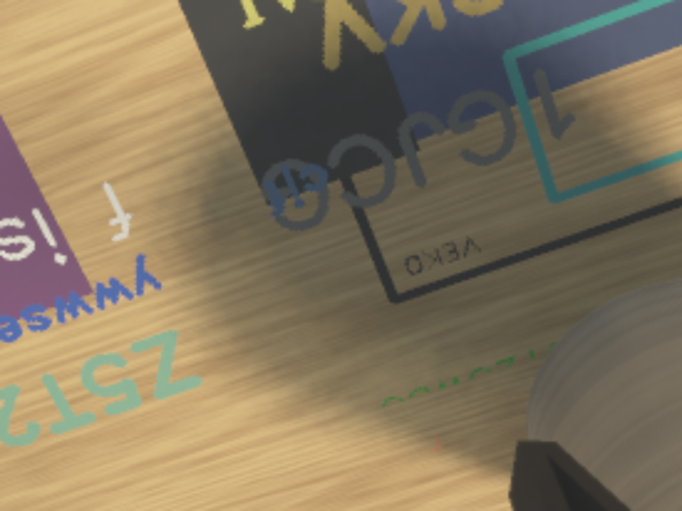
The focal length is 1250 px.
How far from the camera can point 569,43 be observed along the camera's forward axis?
8.05 inches

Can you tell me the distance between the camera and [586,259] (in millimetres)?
226

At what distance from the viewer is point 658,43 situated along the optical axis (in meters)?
0.21

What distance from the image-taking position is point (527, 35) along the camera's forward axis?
0.666ft

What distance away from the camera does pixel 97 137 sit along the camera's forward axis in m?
0.20
